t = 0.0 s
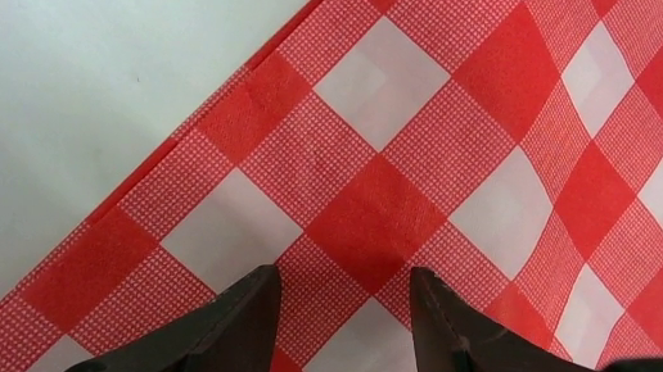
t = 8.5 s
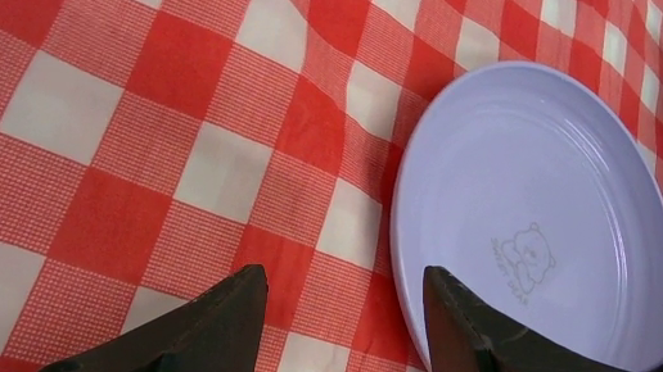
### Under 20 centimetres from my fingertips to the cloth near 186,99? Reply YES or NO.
YES

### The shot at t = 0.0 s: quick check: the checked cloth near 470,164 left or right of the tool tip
right

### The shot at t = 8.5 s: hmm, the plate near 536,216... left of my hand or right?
right

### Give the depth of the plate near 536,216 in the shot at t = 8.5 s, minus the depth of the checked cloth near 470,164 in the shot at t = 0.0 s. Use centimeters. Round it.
12 centimetres

